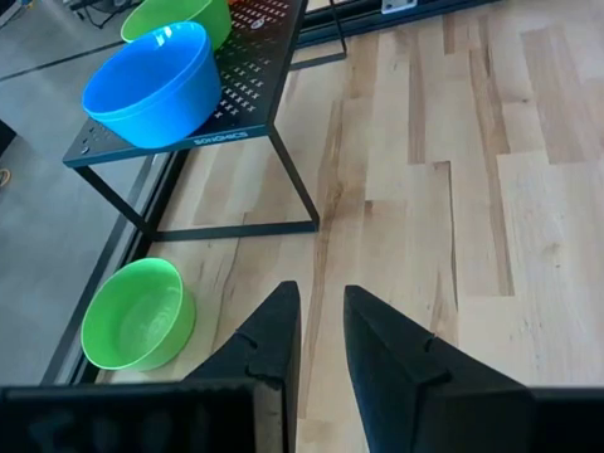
From the green bowl at (140,313), is the gripper toward the left or right edge of the image?
=> Right
Does the gripper overshoot the green bowl at (140,313) with its fingertips when it advances 0.2 m in its pointing direction? (Y/N)
=> N
If the robot picked up the black perforated tray at (254,54), which horizontal direction would it need to carry it to reach the large blue plastic bowl at (151,71)?
=> Left
Compared to the large blue plastic bowl at (151,71), which way vertically is the green bowl at (140,313) in the image, down or up?
=> Down
Considering only vertical motion in the image, which direction moves the gripper away from the black perforated tray at (254,54)?
=> Down
